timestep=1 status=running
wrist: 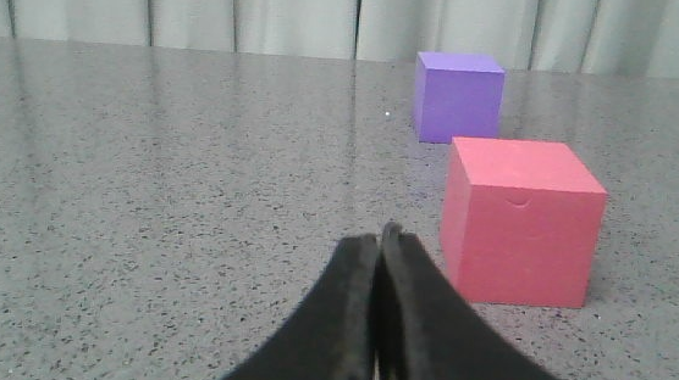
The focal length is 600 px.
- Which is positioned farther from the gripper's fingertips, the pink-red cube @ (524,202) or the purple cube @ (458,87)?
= purple cube
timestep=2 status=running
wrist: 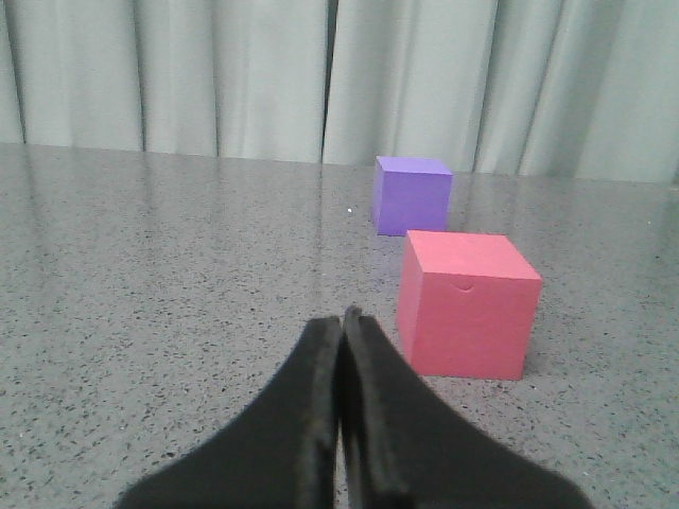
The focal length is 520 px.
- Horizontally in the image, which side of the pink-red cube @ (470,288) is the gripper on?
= left
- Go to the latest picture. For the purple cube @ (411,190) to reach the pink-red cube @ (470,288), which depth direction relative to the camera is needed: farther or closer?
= closer
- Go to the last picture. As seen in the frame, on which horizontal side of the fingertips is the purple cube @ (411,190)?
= right
